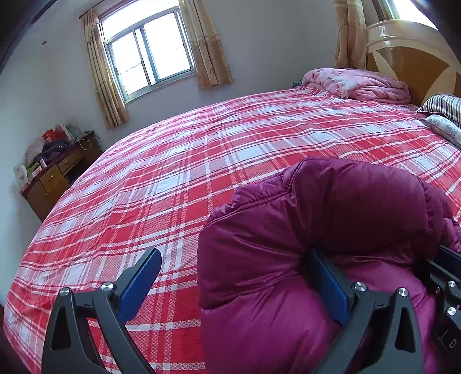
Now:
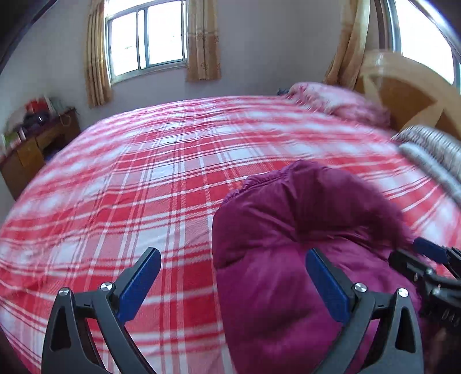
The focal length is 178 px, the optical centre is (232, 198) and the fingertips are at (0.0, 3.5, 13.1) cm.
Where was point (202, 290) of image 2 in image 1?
[190, 321]
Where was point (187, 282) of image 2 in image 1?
[177, 311]
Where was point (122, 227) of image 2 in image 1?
[123, 248]
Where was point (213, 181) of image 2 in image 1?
[218, 188]
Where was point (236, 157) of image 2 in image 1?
[245, 157]
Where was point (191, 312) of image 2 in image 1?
[182, 344]
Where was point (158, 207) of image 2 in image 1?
[158, 224]
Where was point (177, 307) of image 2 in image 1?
[166, 338]
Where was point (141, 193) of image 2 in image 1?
[144, 209]
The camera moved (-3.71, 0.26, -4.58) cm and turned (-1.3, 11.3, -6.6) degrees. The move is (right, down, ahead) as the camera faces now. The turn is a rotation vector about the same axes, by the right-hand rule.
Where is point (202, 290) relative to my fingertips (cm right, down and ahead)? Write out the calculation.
Same point in image 1: (190, 321)
Lens distortion: too large to triangulate
Estimated depth ≈ 16.1 cm
Right of the camera ≈ -3.0 cm
Down from the camera ≈ 9.3 cm
From the fingertips = (right, down, depth) − fingertips = (-3.0, 9.3, 16.1) − (0.0, 3.5, 13.1) = (-3.0, 5.8, 3.0) cm
Is that point where the fingertips would close? no
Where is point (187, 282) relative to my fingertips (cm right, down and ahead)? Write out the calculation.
Same point in image 1: (177, 311)
Lens distortion: too large to triangulate
Estimated depth ≈ 16.6 cm
Right of the camera ≈ -4.6 cm
Down from the camera ≈ 8.8 cm
From the fingertips = (right, down, depth) − fingertips = (-4.6, 8.8, 16.6) − (0.0, 3.5, 13.1) = (-4.6, 5.3, 3.5) cm
Is that point where the fingertips would close? no
